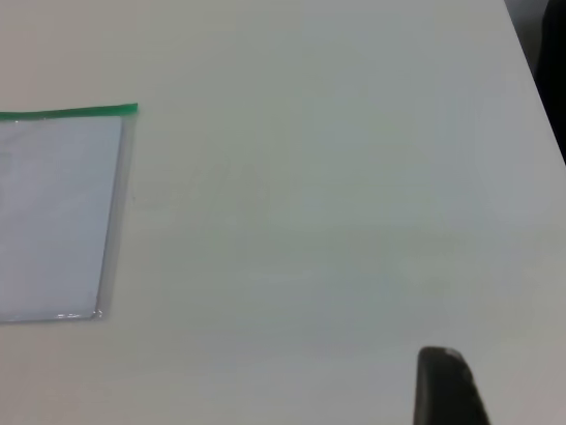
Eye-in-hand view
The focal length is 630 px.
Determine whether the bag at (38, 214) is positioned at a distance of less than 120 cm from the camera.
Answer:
yep
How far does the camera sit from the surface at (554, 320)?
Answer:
0.496 m
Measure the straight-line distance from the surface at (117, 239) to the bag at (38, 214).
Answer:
0.080 m
